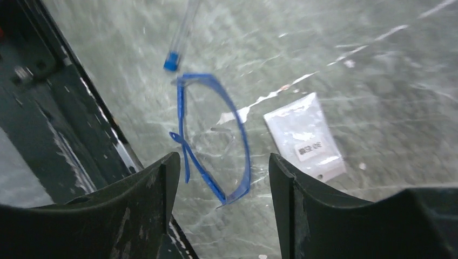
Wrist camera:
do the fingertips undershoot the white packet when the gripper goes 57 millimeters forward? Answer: yes
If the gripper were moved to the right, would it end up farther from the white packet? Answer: no
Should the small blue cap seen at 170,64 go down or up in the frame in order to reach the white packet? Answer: down
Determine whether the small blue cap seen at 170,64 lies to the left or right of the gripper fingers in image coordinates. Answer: left
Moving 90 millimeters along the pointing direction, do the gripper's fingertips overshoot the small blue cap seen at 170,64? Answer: no
